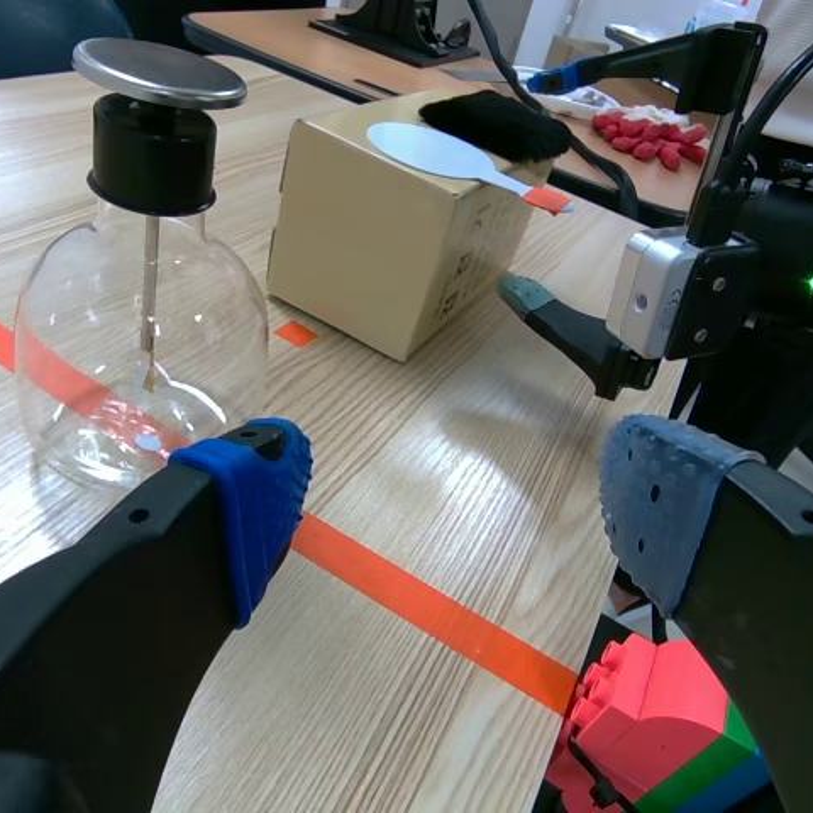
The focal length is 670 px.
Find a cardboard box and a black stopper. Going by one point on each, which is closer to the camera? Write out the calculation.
Cardboard box: pixel (385, 246), depth ≈ 34.7 cm
Black stopper: pixel (151, 148), depth ≈ 20.0 cm
Comparison: 20.0 < 34.7
Answer: black stopper
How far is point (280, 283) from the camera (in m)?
0.391
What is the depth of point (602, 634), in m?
0.277
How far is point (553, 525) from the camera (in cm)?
31.4
